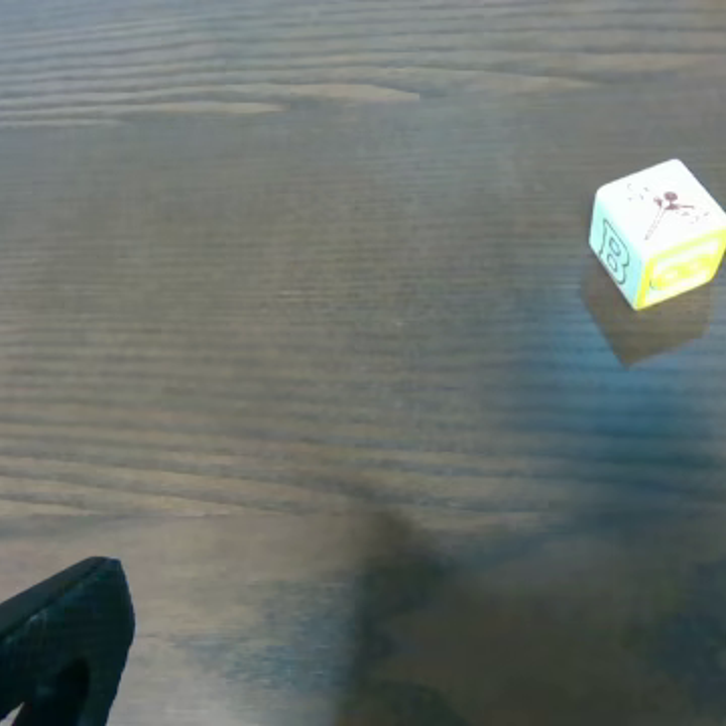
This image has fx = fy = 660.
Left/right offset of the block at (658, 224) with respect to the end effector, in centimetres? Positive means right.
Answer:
7.0
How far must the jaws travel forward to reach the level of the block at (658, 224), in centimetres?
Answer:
12.3
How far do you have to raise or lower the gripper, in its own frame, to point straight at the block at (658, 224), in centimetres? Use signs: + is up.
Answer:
2.3
